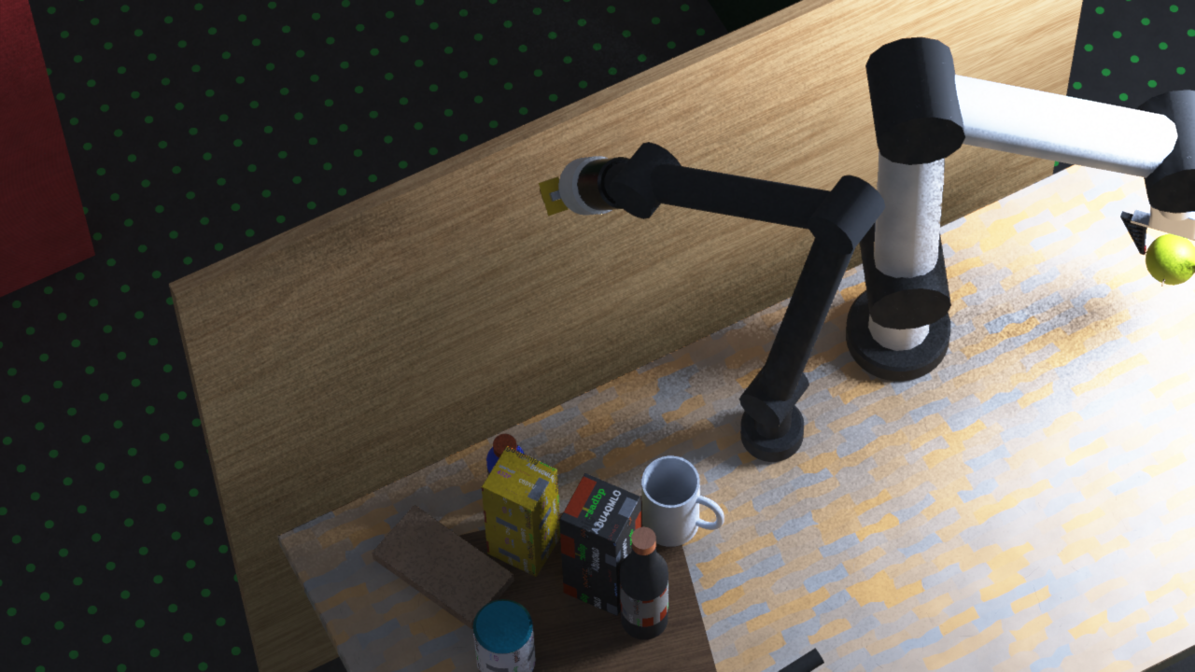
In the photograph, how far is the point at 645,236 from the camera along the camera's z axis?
5084 millimetres

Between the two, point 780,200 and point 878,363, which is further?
point 878,363

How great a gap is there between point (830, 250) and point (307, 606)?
147.3 centimetres

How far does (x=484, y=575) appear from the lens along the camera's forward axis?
4727 mm

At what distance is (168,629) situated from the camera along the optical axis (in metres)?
5.72

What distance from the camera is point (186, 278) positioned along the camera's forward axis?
462.7 cm

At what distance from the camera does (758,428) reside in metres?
4.80

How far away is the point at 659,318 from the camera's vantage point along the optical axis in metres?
5.30

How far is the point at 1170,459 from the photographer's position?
4.82 meters

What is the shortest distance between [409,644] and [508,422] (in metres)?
0.69

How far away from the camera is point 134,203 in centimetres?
610.2

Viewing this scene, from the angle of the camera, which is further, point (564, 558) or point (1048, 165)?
point (1048, 165)

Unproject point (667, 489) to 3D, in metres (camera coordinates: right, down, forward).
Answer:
(0.090, 0.198, 4.780)

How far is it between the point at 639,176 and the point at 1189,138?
68.5 centimetres

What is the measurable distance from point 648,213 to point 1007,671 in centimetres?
77.6

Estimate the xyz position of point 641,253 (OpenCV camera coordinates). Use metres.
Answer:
(0.061, -0.114, 5.118)

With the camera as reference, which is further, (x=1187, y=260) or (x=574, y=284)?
(x=574, y=284)
